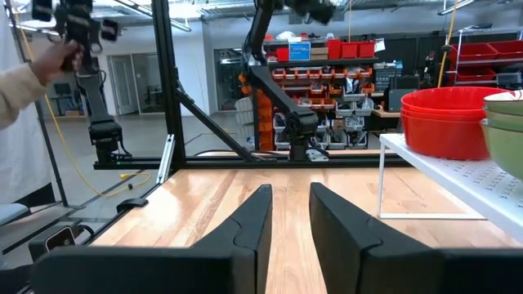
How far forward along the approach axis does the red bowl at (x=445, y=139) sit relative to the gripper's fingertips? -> 18.3 cm.
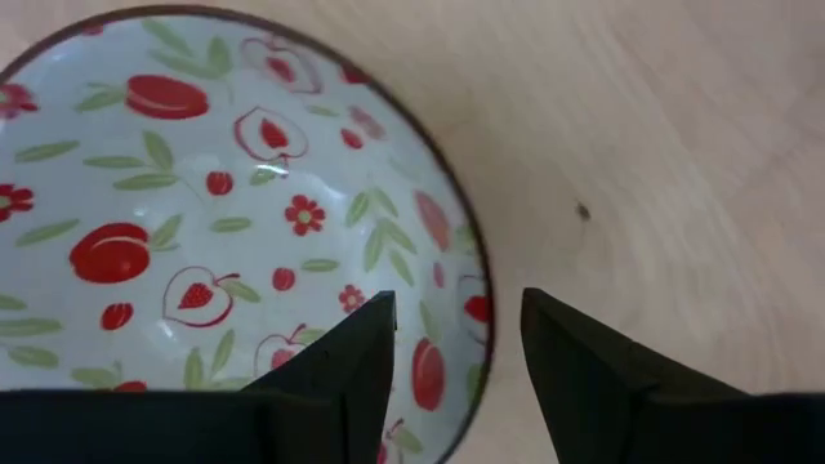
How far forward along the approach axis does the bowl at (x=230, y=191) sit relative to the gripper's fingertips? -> 2.7 cm.
